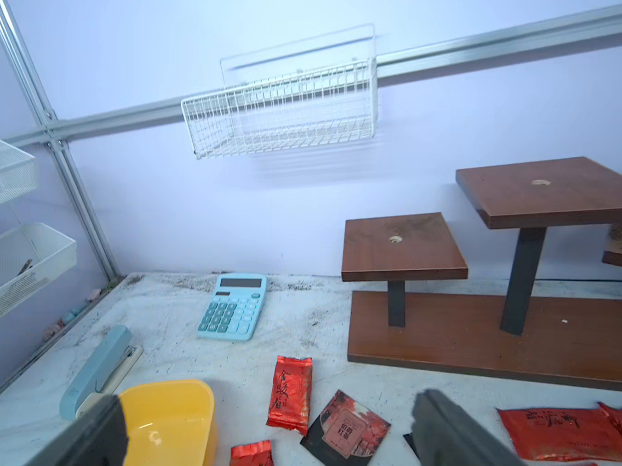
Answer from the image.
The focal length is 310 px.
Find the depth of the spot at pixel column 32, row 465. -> 5.7 centimetres.
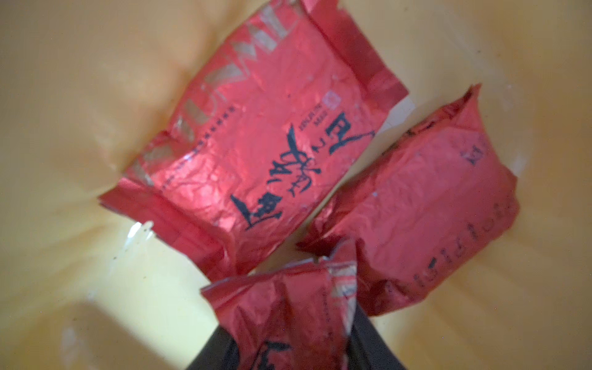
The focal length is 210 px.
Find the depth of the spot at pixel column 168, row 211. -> 6.7 centimetres.
